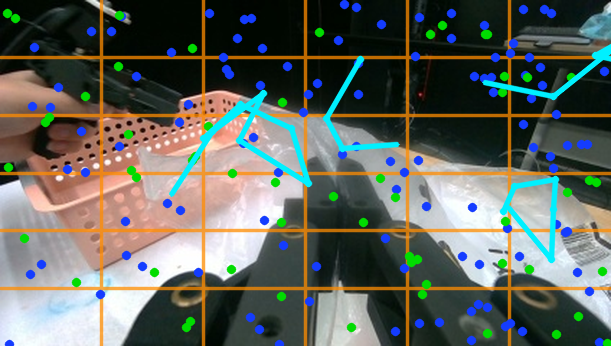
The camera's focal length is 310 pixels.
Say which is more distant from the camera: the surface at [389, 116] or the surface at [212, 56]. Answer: The surface at [389, 116].
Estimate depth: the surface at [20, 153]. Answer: 0.30 m.
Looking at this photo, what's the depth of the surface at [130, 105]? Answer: 0.28 m.
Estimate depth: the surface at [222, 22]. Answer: 1.39 m.
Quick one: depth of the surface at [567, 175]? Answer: 1.56 m.
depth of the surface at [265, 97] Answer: 1.66 m.
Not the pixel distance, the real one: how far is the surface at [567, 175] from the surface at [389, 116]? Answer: 0.93 m.
